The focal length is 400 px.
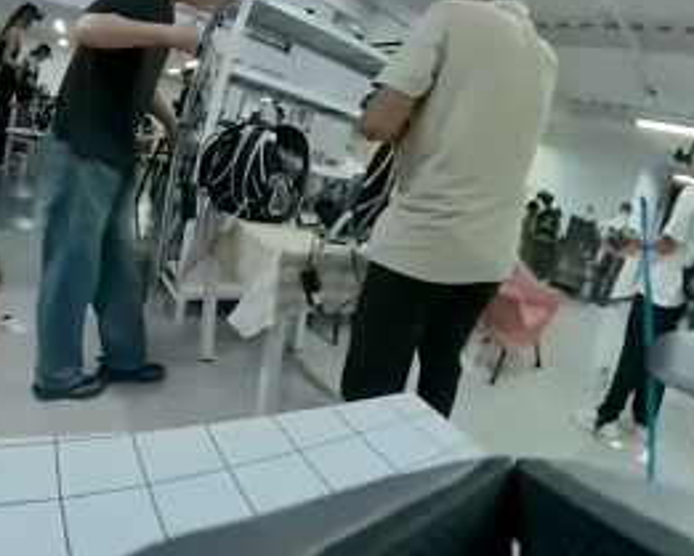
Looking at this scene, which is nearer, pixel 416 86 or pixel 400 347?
pixel 416 86

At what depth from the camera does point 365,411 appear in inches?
18.61

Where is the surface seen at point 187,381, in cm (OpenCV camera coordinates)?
(-71.4, 44.7, 184.1)

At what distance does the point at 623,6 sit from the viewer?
85.72 inches

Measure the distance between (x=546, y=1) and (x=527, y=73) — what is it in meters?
2.817

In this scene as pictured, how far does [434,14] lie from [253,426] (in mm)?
871

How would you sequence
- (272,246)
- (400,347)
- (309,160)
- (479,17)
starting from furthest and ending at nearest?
(309,160) > (272,246) > (400,347) > (479,17)

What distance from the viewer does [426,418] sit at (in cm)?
46.7

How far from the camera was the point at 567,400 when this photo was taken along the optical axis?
2.136m

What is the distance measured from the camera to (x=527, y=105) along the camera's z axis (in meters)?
0.857

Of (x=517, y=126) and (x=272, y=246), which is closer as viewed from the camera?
(x=517, y=126)

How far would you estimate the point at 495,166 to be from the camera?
0.887m

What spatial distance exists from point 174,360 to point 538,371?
2.177 meters

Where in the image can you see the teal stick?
(652, 339)

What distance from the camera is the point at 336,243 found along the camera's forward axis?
4.715ft

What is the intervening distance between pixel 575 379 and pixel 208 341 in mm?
2293

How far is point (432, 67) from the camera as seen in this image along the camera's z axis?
2.656 ft

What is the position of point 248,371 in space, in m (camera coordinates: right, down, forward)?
(-0.482, 0.442, 2.024)
